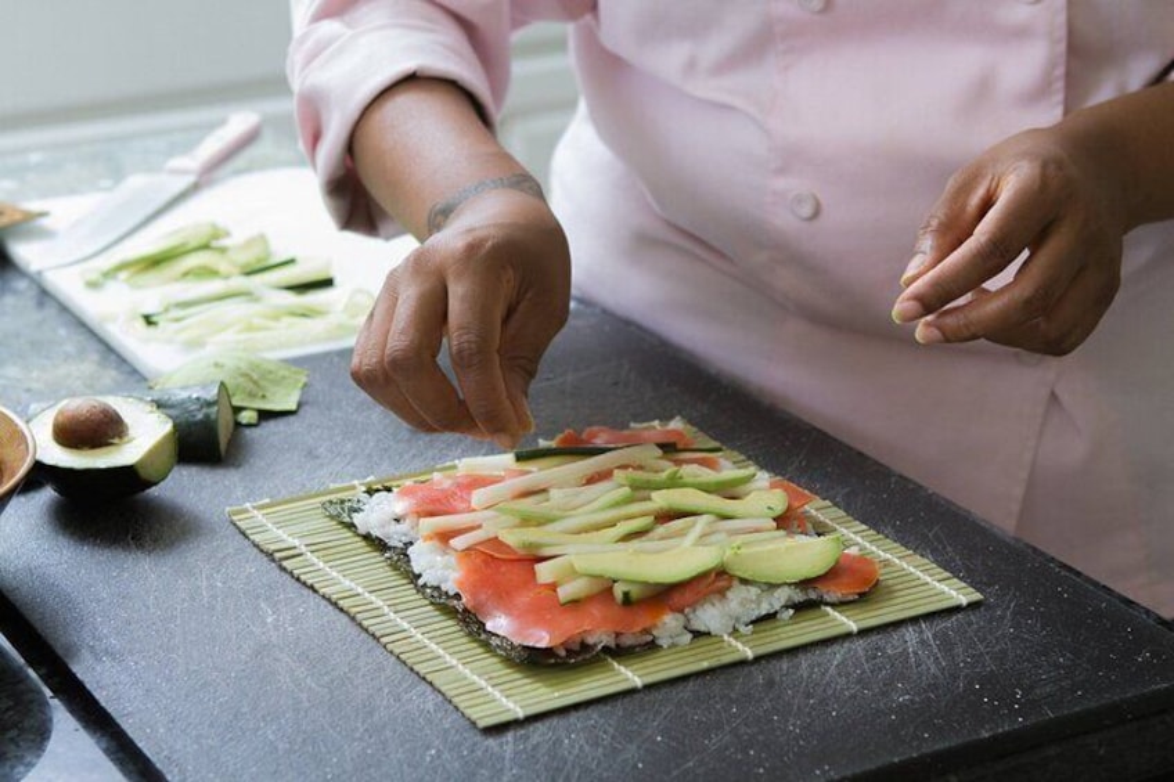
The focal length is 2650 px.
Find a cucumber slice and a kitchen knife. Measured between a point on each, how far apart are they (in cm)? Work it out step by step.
Cucumber slice: at (602, 449), depth ≈ 129.5 cm
Kitchen knife: at (146, 195), depth ≈ 175.2 cm
Offset across the image ≈ 33.8 cm
Depth offset = 175.2 − 129.5 = 45.7 cm
Total distance = √(offset across the image² + depth offset²) = √(33.8² + 45.7²) = 56.8 cm
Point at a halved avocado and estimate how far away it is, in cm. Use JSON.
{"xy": [104, 446], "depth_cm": 127.7}
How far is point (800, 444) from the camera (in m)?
1.362
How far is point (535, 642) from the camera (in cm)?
113.9
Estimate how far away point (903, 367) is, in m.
1.432
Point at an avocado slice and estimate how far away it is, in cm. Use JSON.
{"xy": [649, 564], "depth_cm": 117.2}
